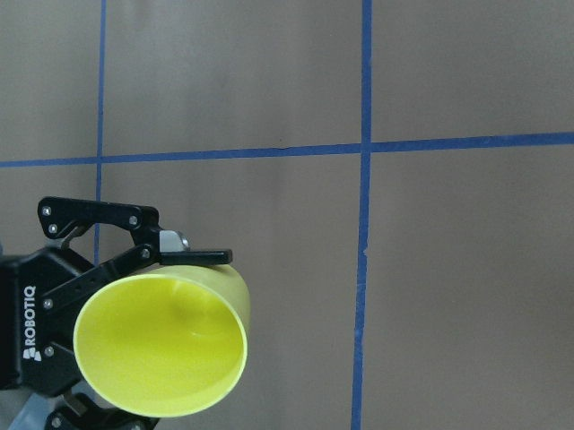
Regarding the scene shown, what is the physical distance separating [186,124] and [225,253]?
1.090ft

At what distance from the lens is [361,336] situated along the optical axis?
0.413 meters

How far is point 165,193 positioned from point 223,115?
5.10 inches

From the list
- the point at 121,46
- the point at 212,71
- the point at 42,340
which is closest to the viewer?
the point at 42,340

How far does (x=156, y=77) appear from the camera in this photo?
54.7 centimetres

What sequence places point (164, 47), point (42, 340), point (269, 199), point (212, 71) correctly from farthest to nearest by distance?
point (164, 47) > point (212, 71) > point (269, 199) > point (42, 340)

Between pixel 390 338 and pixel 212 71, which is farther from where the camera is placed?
pixel 212 71

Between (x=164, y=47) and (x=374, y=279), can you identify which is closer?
(x=374, y=279)

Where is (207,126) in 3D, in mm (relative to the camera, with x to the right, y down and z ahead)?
(-97, -106, 506)

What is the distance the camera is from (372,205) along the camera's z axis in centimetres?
41.0

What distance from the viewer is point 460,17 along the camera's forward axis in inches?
14.72

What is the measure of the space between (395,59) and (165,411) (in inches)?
14.03

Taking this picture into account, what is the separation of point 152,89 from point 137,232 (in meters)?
0.374

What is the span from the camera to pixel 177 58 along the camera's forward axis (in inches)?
20.89

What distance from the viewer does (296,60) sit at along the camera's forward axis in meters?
0.450

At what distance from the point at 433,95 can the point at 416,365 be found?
25.4 centimetres

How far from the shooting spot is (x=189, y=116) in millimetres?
519

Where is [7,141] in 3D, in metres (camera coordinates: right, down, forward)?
(-0.480, -0.125, 0.708)

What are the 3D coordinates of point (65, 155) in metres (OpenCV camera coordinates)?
(-0.339, -0.089, 0.633)

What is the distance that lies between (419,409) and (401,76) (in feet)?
1.039

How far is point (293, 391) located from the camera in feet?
1.467

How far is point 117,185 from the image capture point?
57.8 cm

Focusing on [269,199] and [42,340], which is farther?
[269,199]
